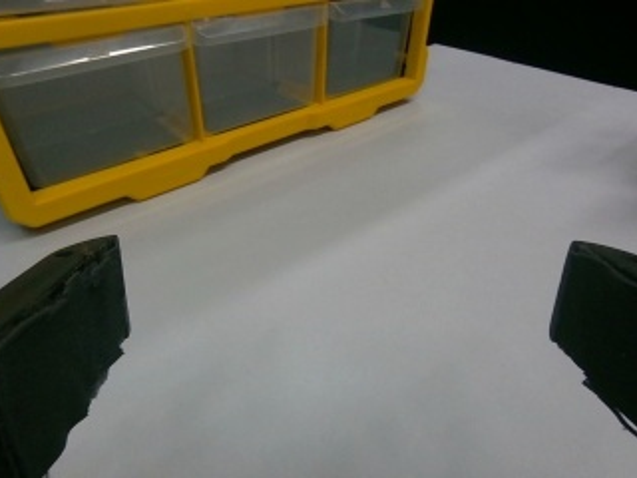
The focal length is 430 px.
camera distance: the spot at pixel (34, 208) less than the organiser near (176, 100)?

Yep

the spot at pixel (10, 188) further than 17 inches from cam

Nope

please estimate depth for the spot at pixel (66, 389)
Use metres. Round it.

0.07 metres

